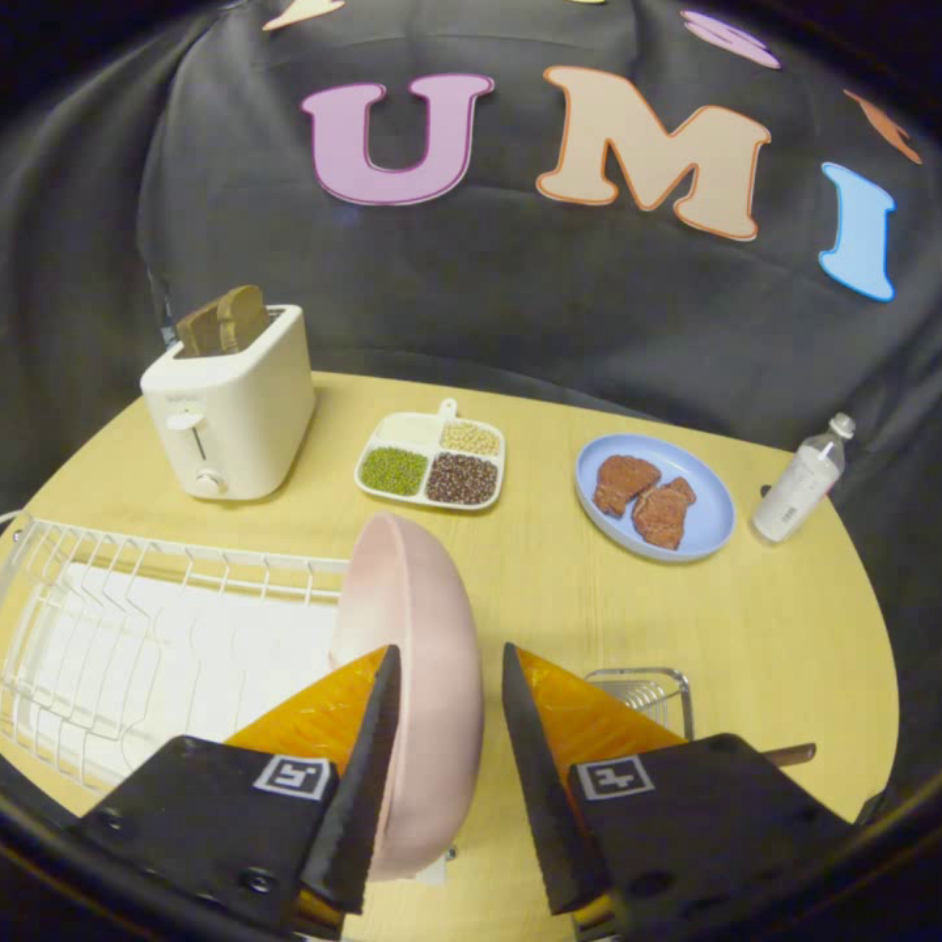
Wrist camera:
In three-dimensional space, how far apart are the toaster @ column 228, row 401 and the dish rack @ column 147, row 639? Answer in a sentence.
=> The straight-line distance between the toaster @ column 228, row 401 and the dish rack @ column 147, row 639 is 0.257 meters.
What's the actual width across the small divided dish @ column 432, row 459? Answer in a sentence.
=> The physical width of the small divided dish @ column 432, row 459 comes out to 0.162 meters.
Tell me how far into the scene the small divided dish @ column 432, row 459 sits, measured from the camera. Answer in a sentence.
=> The range from the camera to the small divided dish @ column 432, row 459 is 0.478 meters.
